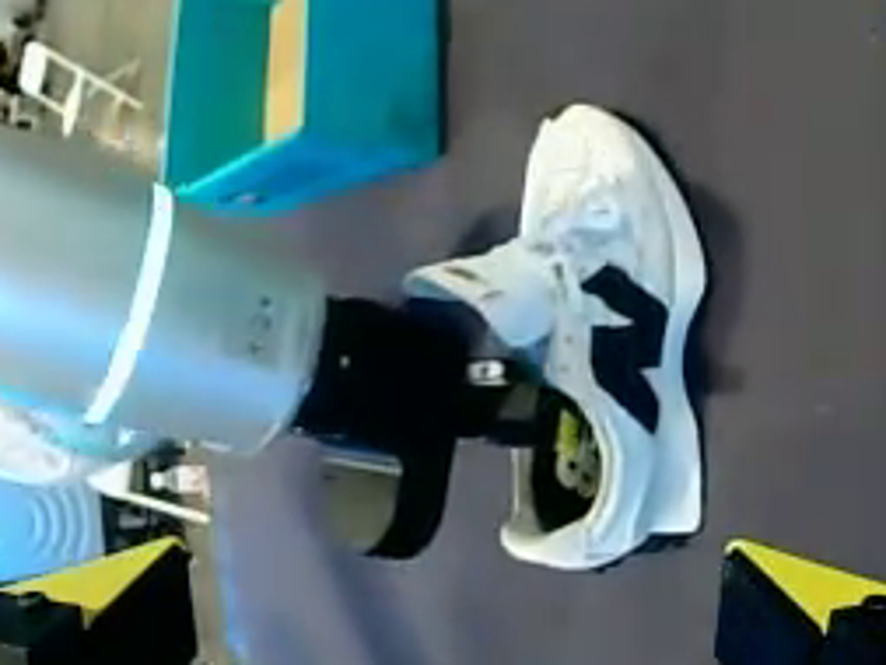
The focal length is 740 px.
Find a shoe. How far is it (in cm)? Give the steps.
Location: (593, 292)
Endpoints: (526, 187), (655, 535)
Span in pixels = sqrt((655 - 526)^2 + (535 - 187)^2) = 371 px
True span: about 22.5 cm
Depth = focal length * true span / span in pixels = 740 * 22.5 / 371 = 44.9 cm
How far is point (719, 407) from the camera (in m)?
0.429
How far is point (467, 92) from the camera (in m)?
0.619
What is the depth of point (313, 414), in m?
0.305
